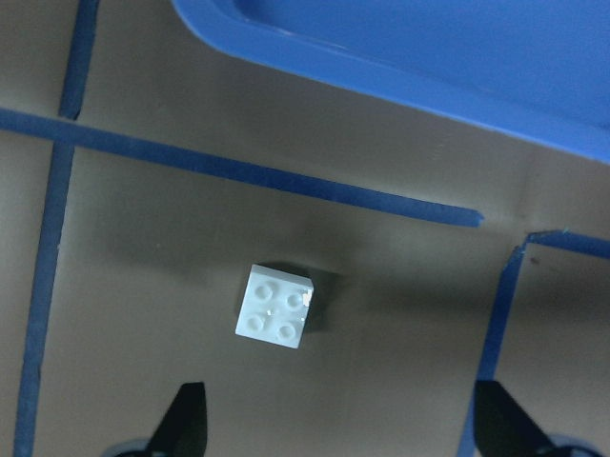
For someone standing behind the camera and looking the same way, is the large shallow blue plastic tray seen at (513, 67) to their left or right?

right

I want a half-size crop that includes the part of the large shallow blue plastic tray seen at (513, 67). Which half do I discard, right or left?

left

